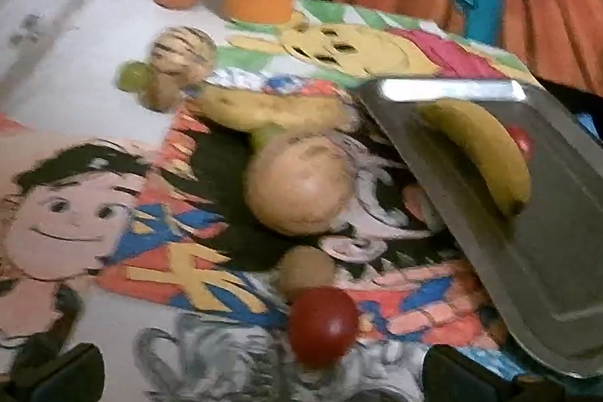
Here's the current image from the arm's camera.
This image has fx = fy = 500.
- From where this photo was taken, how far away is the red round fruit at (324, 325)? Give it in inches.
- 7.3 in.
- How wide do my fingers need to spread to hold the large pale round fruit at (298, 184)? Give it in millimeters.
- 52 mm.
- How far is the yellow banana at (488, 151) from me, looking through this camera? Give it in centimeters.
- 29.9 cm.
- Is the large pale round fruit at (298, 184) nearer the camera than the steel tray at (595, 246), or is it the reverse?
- The large pale round fruit.
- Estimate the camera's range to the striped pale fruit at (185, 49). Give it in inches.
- 13.7 in.
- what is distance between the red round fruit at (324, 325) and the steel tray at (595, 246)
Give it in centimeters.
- 21.6 cm.
